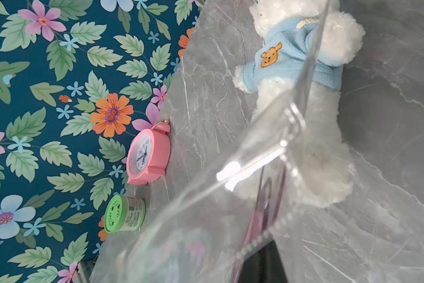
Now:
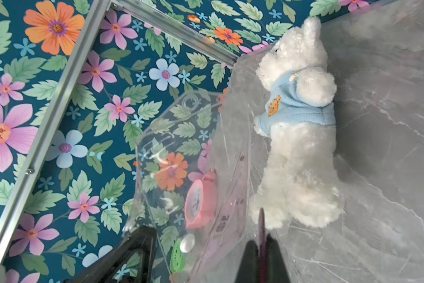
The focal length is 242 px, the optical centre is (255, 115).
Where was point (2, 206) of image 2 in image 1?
out of view
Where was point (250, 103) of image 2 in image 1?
[224, 51]
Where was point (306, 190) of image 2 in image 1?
[321, 164]
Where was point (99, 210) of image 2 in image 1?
[3, 150]
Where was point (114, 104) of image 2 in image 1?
[34, 13]
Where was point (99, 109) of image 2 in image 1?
[9, 15]
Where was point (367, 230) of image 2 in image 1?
[358, 211]
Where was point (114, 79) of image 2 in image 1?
out of view
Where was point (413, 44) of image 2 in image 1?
out of view
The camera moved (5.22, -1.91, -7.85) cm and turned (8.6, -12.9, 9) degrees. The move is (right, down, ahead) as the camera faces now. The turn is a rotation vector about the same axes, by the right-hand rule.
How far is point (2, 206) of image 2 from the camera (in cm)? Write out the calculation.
Same point in image 1: out of view, so can't triangulate
Estimated depth ≈ 53.2 cm
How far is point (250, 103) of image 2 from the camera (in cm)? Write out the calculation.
Same point in image 1: (224, 51)
Lens distortion: small
Corrected for the turn = (224, 51) rotated by (-8.6, 12.9, -9) degrees = (272, 90)
Disparity in x = 272 - 250 = 22 px
Pixels from centre = 272 - 255 = 17 px
Depth = (focal length * move right - pixels from centre * move ahead) / disparity = (242 * 5.22 - 17 * (-7.85)) / 22 = (1263.24 - (-133.45)) / 22 = 1396.69 / 22 = 63.5 cm
